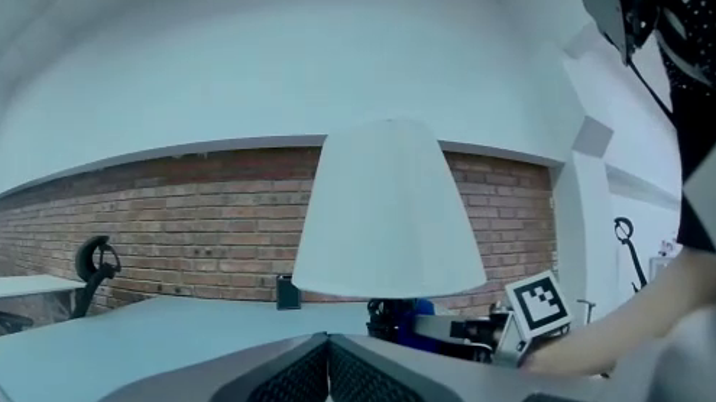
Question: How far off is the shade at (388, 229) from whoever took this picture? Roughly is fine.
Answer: About 18 cm

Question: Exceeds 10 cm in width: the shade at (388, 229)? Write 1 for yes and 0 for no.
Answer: 1

